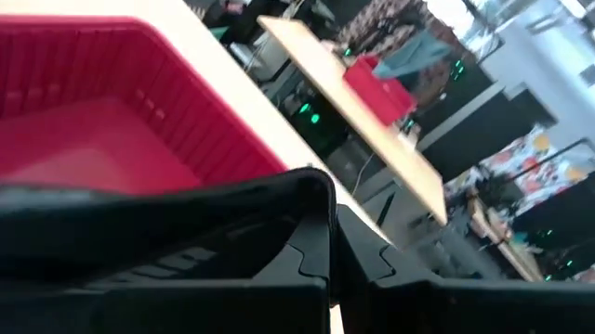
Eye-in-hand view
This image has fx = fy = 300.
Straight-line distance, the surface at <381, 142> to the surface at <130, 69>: 5.1ft.
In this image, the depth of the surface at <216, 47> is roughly 3.9ft.
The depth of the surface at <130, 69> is 2.1ft.
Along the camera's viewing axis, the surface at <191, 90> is 2.1ft out.
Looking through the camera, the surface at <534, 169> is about 9.1ft away.
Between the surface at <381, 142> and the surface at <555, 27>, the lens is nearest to the surface at <381, 142>.
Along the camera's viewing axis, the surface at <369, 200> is 8.7ft out.
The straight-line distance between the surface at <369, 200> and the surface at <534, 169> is 5.3ft.
